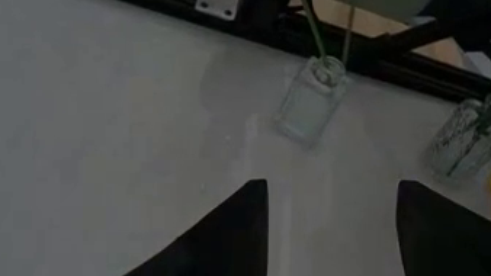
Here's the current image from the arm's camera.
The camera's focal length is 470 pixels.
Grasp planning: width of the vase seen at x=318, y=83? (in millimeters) 52 millimeters wide.
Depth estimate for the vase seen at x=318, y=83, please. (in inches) The vase seen at x=318, y=83 sits about 19.0 inches away.
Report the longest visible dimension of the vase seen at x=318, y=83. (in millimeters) It measures roughly 100 millimeters.
